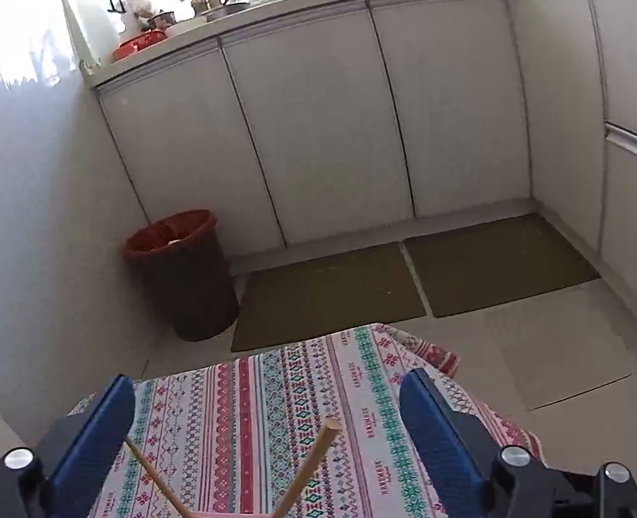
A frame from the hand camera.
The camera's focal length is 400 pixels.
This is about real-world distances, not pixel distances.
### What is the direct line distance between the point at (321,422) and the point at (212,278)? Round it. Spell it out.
Sixty-six centimetres

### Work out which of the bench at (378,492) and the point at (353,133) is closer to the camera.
The bench at (378,492)

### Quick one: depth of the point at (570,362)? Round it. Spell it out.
Sixty-seven centimetres

